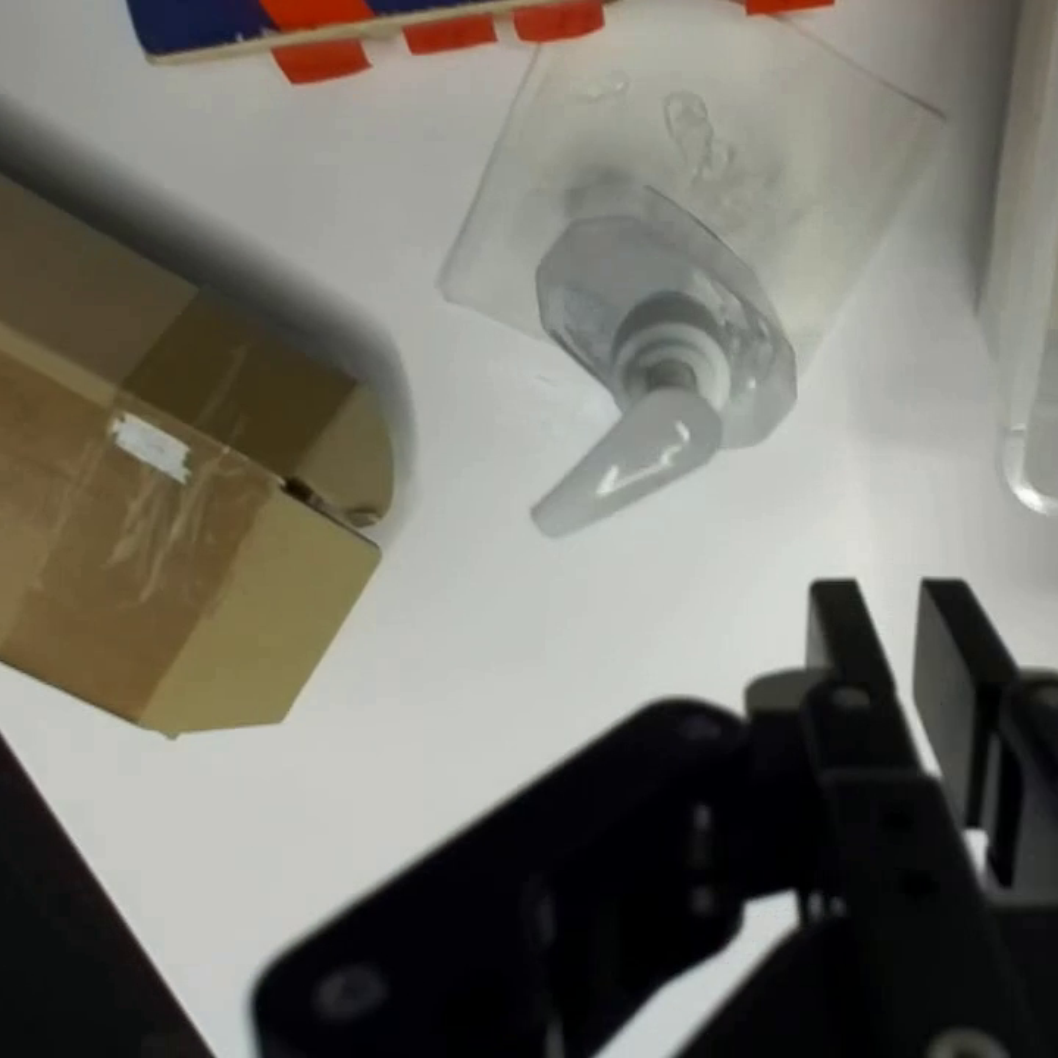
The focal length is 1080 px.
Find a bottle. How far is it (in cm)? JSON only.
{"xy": [659, 313], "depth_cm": 24.8}
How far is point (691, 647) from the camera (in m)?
0.43
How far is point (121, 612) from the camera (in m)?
0.35
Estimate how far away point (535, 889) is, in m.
0.09
